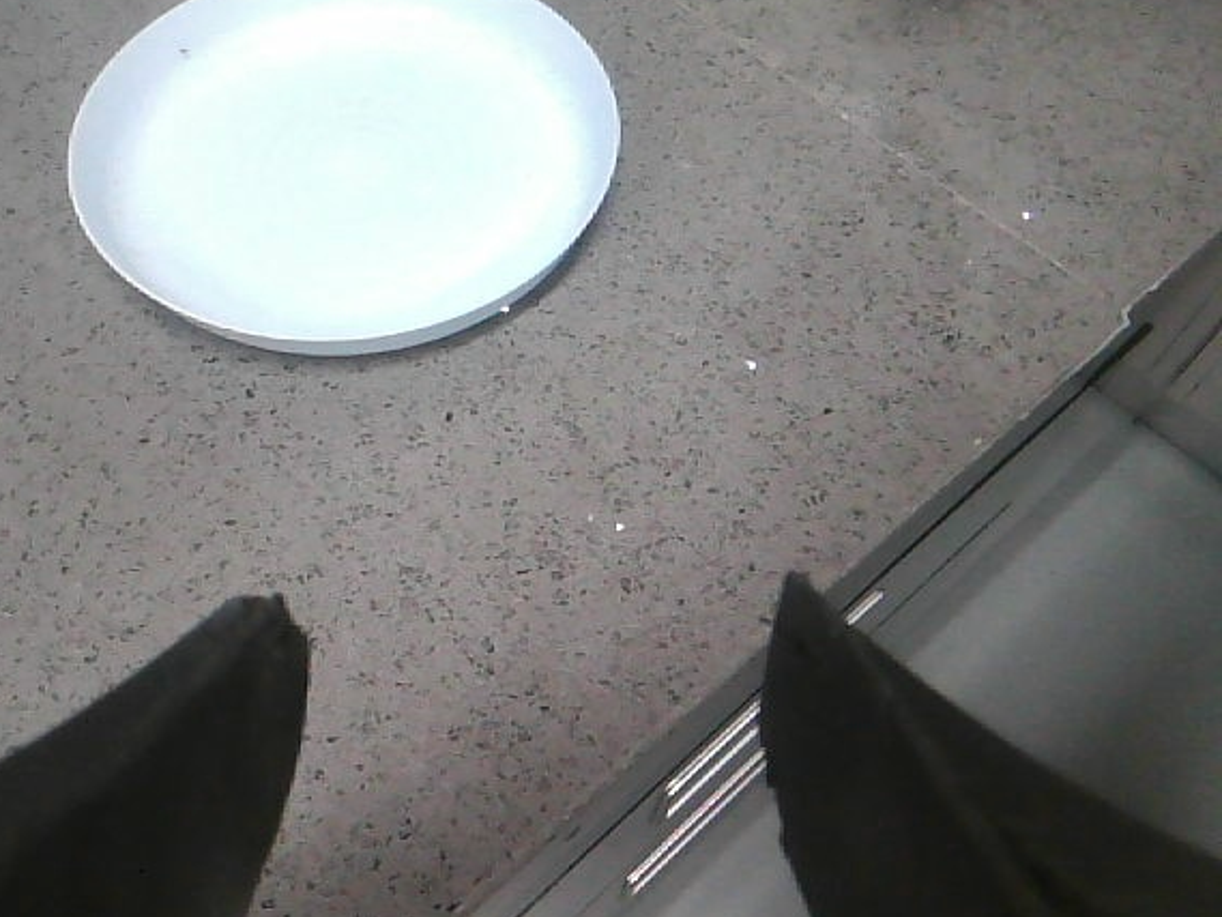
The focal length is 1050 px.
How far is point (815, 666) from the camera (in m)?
0.11
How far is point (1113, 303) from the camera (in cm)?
34.5
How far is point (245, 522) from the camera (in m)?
0.30
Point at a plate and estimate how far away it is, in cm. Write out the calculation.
Position in the image: (327, 159)
Endpoints: (69, 161), (615, 161)
Size in the image = 615 − 69 = 546 px
Physical size ≈ 18.2 cm
Depth = focal length × physical size / size in the image = 1050 × 18.2 / 546 = 35.0 cm
